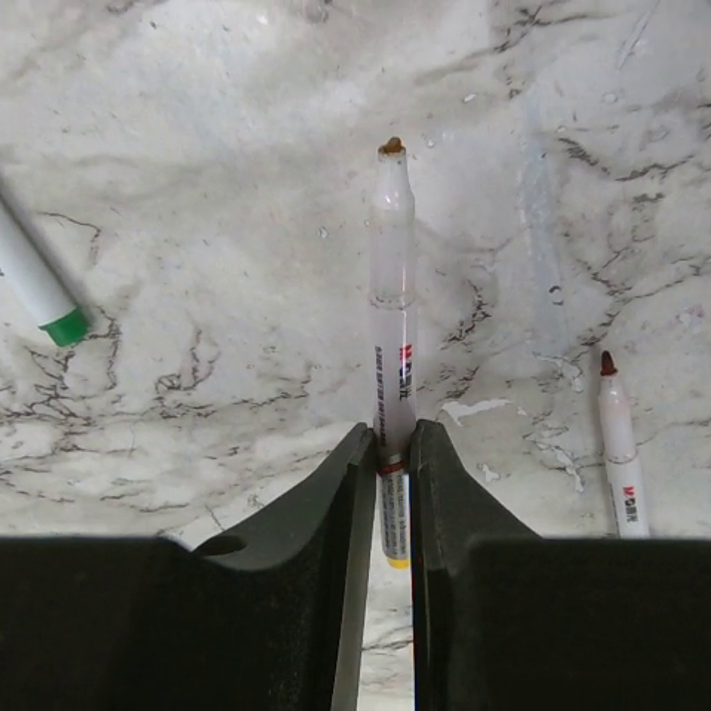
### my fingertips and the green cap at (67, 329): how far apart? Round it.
About 0.09 m

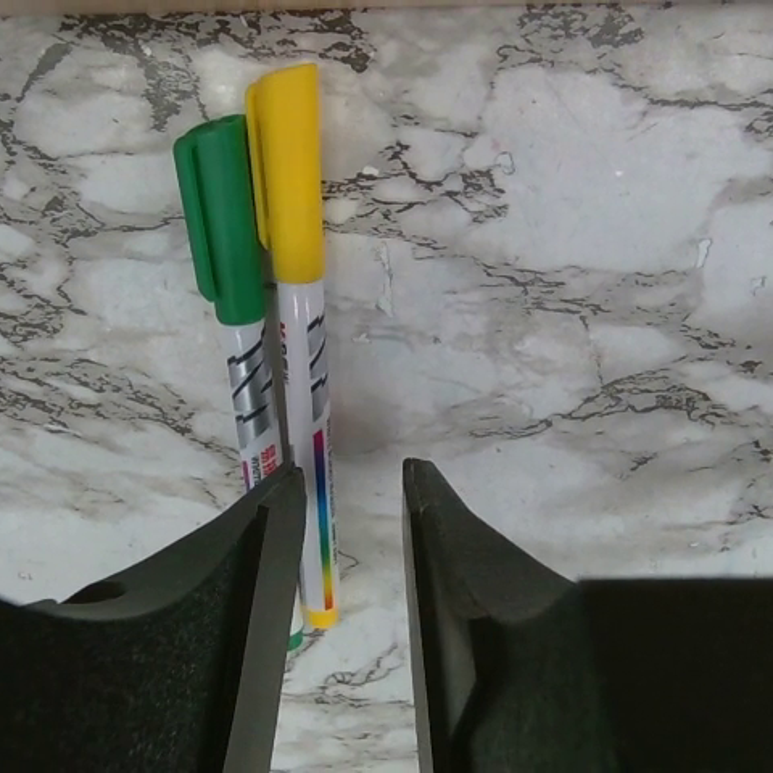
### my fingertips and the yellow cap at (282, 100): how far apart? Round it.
About 0.08 m

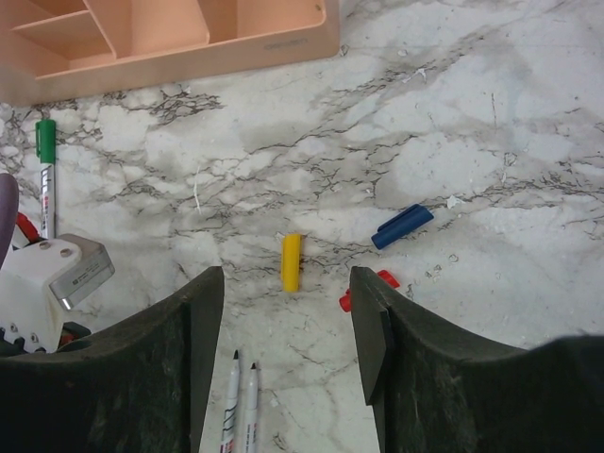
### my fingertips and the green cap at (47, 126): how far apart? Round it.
About 0.32 m

